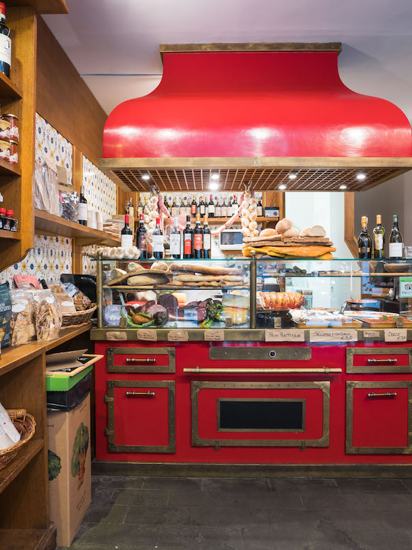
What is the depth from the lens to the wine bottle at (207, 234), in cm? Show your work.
Opposite edges: (207, 215), (206, 259)
True size across the line of sight ≈ 34.8 cm
Size in the image = √((207 − 206)² + (259 − 215)²) = 44 px
Focal length ≈ 390 px
Depth = focal length × true size / size in the image = 390 × 34.8 / 44 = 308.5 cm
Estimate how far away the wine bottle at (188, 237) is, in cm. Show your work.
Opposite edges: (187, 215), (188, 258)
True size across the line of sight ≈ 33.2 cm
Size in the image = √((188 − 187)² + (258 − 215)²) = 43 px
Depth = focal length × true size / size in the image = 390 × 33.2 / 43 = 301.1 cm
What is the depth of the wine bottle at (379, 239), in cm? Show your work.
Opposite edges: (379, 214), (378, 258)
True size across the line of sight ≈ 34.6 cm
Size in the image = √((379 − 378)² + (258 − 214)²) = 44 px
Depth = focal length × true size / size in the image = 390 × 34.6 / 44 = 306.7 cm
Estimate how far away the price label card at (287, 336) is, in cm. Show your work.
Opposite edges: (264, 335), (304, 335)
True size across the line of sight ≈ 27.9 cm
Size in the image = 304 − 264 = 40 px
Depth = focal length × true size / size in the image = 390 × 27.9 / 40 = 272.0 cm
